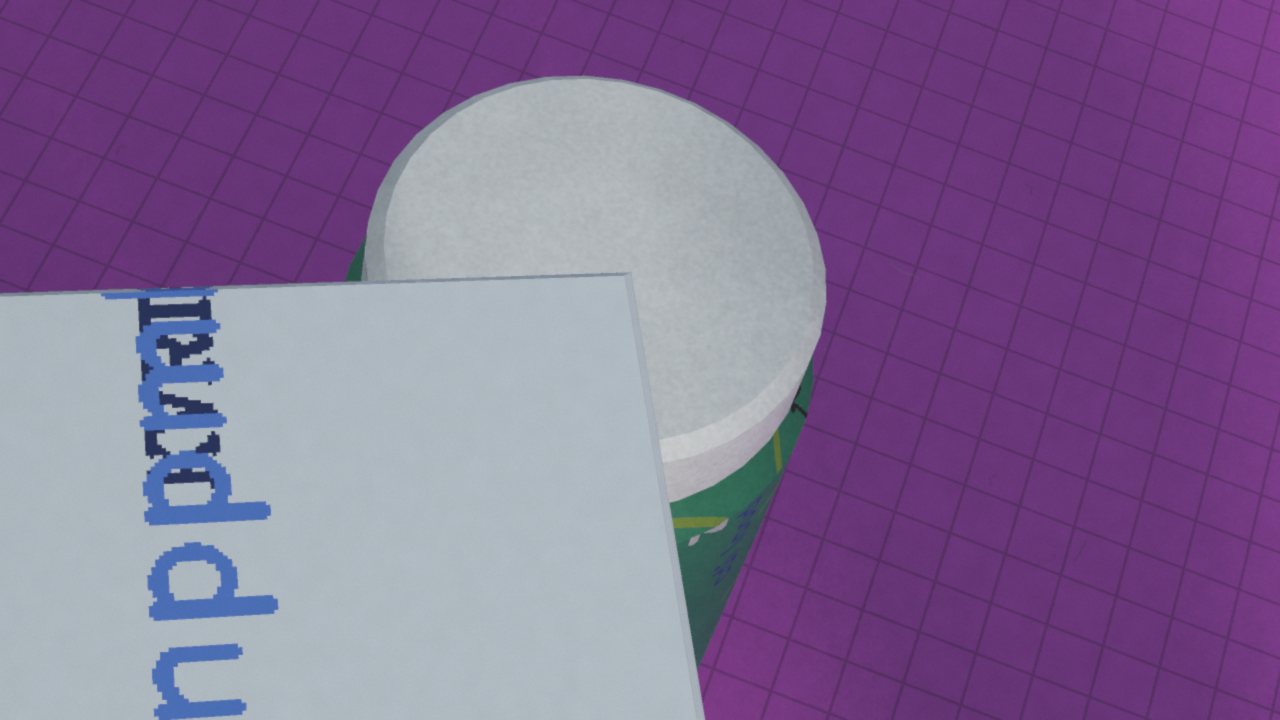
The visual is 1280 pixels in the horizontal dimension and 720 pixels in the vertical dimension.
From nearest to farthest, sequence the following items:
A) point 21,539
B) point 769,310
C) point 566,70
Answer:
point 21,539, point 769,310, point 566,70

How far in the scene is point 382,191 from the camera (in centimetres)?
30.2

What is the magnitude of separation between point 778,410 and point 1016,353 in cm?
16.8

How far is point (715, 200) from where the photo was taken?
0.31 meters

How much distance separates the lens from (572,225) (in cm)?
30.2

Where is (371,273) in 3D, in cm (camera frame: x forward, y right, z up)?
(29.6, -3.1, 1.0)

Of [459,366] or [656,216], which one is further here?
[656,216]

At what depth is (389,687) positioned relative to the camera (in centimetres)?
17.3

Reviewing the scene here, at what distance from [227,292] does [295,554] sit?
2.2cm

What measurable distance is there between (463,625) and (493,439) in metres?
0.01

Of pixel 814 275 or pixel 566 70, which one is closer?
pixel 814 275

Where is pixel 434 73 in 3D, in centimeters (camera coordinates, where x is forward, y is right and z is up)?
(47.0, -3.8, 5.3)

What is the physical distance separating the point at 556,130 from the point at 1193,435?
18.8 centimetres

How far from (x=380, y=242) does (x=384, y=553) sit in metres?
0.12

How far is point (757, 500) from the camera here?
0.31 meters

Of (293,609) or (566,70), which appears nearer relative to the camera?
(293,609)

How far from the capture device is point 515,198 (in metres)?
0.30

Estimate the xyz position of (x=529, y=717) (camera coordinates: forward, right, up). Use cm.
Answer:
(17.4, -0.8, -2.4)

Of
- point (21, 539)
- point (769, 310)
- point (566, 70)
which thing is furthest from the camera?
point (566, 70)

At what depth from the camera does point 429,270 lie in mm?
295

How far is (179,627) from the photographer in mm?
173

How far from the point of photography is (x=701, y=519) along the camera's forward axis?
1.003 feet

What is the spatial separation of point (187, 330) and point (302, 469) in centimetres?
1.4
